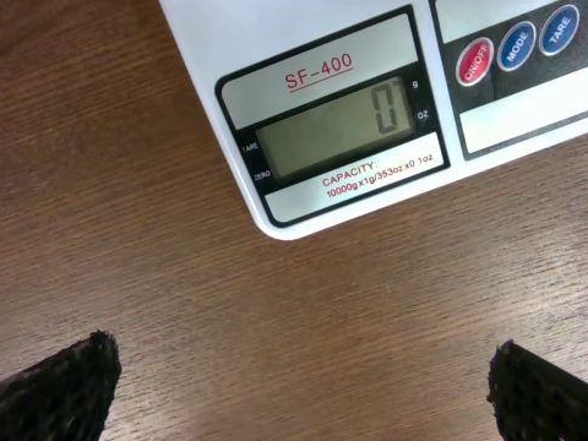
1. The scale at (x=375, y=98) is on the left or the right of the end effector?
right
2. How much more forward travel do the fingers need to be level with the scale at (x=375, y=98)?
0.068 m
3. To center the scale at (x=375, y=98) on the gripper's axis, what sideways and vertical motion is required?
right by 0.022 m and up by 0.050 m
